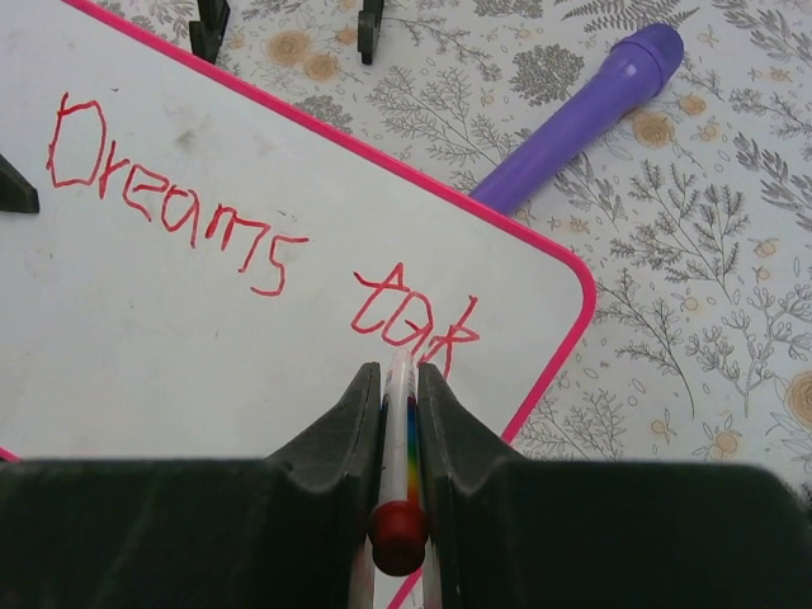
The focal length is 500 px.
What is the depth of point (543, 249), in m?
0.223
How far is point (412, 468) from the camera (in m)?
0.095
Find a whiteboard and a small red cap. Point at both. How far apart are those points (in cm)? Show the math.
Whiteboard: at (223, 253), depth ≈ 24.9 cm
Small red cap: at (399, 529), depth ≈ 8.0 cm
Offset in the image plane ≈ 11.1 cm
Depth offset = 24.9 - 8.0 = 16.9 cm
Distance = √(offset in the image plane² + depth offset²) = √(11.1² + 16.9²) = 20.2 cm
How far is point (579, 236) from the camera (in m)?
0.367
